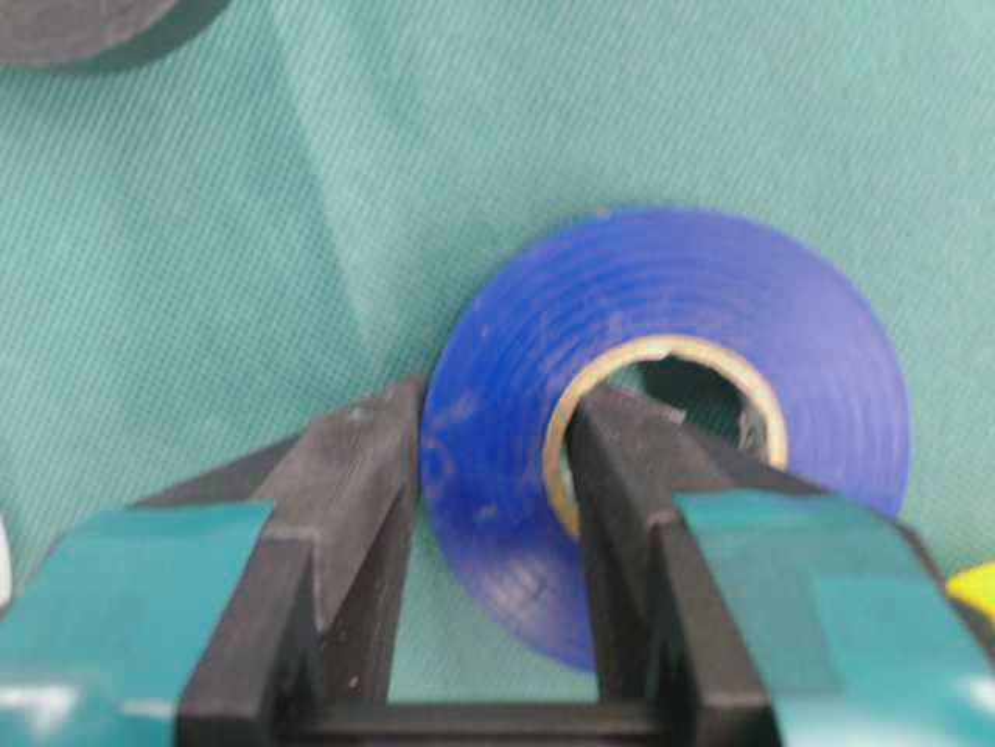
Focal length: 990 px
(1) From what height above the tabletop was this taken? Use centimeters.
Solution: 16.5
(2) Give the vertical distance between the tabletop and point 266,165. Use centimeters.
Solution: 0.0
